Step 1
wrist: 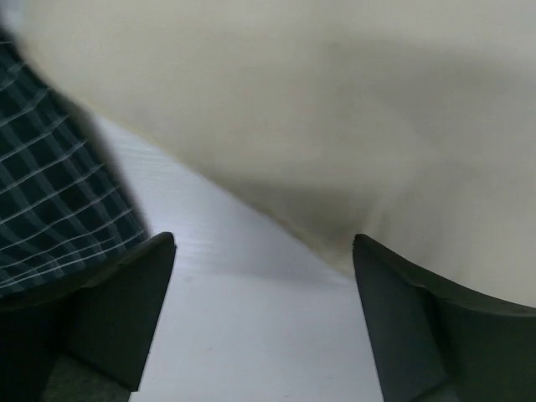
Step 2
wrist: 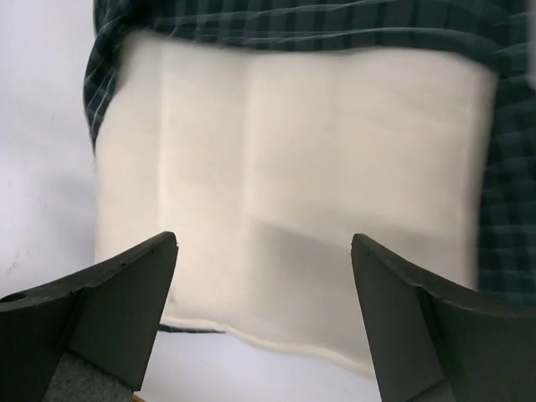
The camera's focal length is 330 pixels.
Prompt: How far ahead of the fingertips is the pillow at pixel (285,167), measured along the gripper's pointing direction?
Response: Around 0.100 m

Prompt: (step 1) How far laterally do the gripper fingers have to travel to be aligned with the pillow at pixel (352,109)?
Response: 0.053 m to the right

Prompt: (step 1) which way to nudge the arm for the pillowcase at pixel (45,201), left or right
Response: Left

